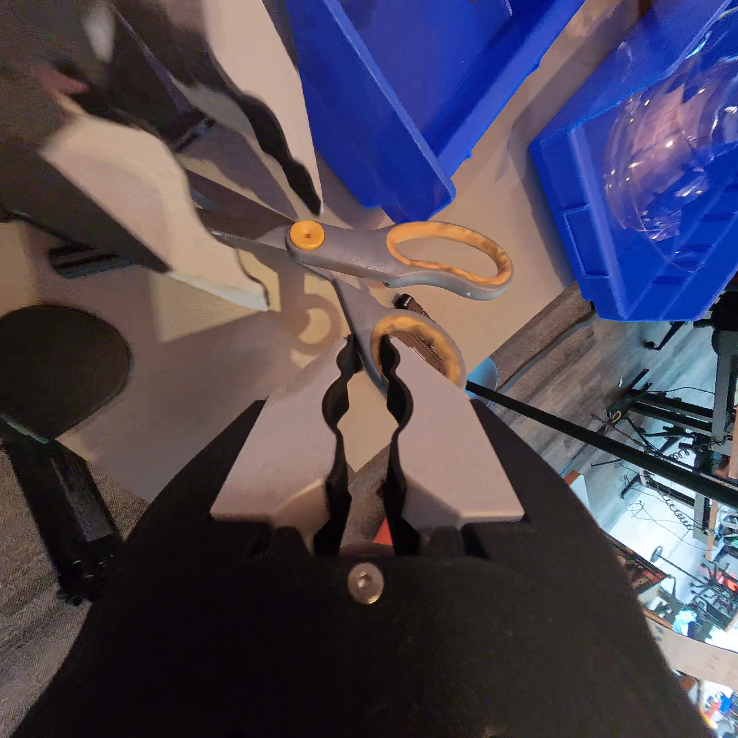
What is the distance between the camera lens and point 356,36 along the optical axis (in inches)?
4.10

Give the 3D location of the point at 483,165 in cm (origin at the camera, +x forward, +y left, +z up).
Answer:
(25.7, -9.5, 17.0)

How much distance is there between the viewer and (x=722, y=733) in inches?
168.82

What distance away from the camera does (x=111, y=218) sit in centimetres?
8.6

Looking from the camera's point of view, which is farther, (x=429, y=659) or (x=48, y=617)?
(x=48, y=617)

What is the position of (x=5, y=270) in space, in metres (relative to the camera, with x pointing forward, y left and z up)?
(0.152, 0.178, 0.048)

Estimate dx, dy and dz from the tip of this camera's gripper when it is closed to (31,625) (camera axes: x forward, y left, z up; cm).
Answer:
(91.6, 116.6, -90.0)

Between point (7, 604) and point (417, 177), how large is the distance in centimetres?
173.1

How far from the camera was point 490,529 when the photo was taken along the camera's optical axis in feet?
0.200

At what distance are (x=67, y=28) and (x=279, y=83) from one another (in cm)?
6.5

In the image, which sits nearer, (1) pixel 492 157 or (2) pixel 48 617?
(1) pixel 492 157

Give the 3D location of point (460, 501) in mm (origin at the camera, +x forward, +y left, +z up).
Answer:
(66, -20, -28)

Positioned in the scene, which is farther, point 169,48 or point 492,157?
point 492,157

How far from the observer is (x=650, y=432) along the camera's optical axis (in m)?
2.832

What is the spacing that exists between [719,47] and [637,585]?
144.4 cm

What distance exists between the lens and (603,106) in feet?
0.674

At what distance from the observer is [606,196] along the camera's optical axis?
0.285 meters

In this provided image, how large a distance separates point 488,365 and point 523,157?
1.462 metres

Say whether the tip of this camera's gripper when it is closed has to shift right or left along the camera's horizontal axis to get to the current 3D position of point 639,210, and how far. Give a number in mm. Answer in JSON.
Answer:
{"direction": "right", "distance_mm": 263}

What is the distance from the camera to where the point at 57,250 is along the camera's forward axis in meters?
0.150

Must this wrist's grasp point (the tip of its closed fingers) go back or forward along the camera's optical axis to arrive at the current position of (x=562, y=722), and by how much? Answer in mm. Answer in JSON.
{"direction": "back", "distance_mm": 115}

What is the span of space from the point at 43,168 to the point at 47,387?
147mm

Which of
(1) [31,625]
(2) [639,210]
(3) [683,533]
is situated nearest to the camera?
(2) [639,210]

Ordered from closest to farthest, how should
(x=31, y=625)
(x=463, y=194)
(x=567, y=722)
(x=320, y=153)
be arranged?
(x=567, y=722), (x=320, y=153), (x=463, y=194), (x=31, y=625)

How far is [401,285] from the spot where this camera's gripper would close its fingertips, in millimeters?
32

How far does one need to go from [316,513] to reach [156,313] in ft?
0.572

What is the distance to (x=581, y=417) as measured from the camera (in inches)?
91.45
